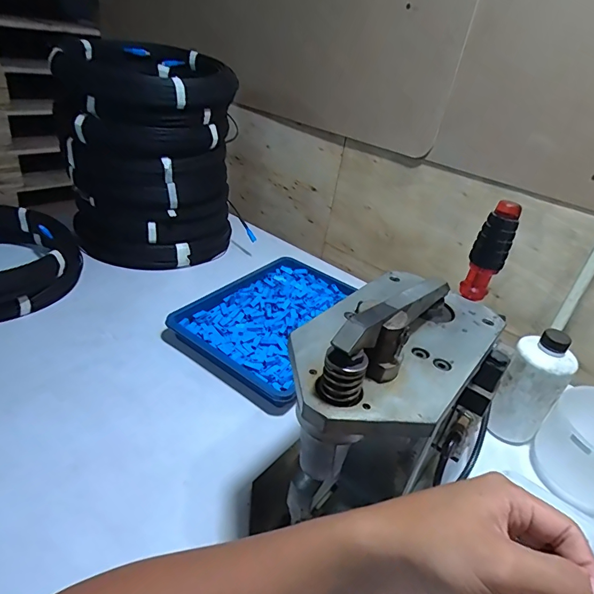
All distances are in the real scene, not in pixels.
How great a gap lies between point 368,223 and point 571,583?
826 mm

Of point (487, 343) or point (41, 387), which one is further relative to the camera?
point (41, 387)

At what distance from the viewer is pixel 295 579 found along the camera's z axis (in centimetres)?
25.3

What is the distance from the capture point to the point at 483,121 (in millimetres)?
758

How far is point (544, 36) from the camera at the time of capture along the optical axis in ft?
2.188

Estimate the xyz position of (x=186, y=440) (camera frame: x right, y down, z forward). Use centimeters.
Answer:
(-13.3, 17.4, 51.1)

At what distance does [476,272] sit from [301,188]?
687mm

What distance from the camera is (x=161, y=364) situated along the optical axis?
622mm

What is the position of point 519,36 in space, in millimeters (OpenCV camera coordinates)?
(361, -422, 686)

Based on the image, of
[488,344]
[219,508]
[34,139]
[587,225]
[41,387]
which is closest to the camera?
[488,344]

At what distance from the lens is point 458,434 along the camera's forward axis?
450 mm

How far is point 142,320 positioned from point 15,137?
35.36 inches

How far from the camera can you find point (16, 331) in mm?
626

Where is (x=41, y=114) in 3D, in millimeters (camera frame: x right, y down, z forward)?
(-733, -524, 1216)

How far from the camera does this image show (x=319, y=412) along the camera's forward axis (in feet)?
0.954

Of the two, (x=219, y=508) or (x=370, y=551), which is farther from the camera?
(x=219, y=508)

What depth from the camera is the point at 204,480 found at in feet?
1.541

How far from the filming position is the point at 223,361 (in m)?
0.615

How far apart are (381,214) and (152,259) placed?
1.641 feet

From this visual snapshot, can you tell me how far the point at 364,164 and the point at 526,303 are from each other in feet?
1.432

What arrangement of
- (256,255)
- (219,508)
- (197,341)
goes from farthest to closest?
(256,255) → (197,341) → (219,508)

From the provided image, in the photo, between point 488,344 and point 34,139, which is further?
point 34,139

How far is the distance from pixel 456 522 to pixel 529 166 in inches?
27.52
